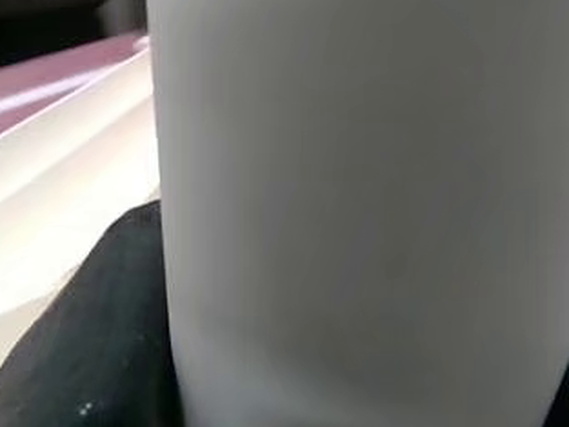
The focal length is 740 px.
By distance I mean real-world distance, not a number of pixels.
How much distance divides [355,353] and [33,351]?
26 mm

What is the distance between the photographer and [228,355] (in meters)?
0.06

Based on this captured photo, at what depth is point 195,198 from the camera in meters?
0.06

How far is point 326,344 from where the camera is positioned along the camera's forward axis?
0.06m

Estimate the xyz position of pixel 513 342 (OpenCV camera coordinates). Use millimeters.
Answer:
(17, 9, 56)

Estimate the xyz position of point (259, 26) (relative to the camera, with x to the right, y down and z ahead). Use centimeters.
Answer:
(-0.2, -1.3, 5.0)

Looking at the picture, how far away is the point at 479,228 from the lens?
53mm

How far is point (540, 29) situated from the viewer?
4.7 cm

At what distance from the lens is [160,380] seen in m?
0.06

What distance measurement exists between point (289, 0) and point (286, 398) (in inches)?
1.17

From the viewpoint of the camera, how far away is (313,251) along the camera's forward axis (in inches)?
2.08

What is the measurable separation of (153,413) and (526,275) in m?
0.03

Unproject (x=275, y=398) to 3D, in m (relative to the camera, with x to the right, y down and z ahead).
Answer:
(-0.001, 0.014, 0.058)

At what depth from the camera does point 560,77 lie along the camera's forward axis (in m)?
0.05

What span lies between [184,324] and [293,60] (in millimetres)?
24

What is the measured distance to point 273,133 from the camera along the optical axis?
0.05 m
